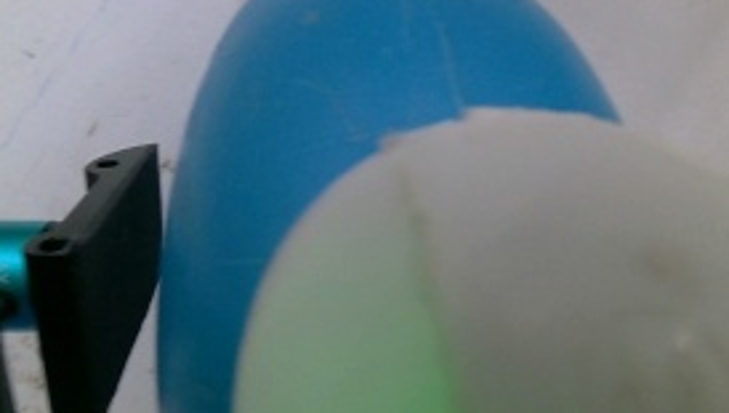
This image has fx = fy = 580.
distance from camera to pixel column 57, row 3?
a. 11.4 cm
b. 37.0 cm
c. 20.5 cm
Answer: c.
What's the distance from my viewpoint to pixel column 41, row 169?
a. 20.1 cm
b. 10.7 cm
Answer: a.
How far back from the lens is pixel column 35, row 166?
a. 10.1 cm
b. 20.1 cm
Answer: b.
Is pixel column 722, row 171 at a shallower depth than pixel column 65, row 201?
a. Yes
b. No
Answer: b.
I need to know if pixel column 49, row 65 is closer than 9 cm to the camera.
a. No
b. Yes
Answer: a.
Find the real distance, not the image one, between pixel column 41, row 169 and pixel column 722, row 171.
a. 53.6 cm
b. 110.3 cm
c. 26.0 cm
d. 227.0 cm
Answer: c.
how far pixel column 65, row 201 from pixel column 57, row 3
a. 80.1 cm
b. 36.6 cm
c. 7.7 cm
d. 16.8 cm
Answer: c.
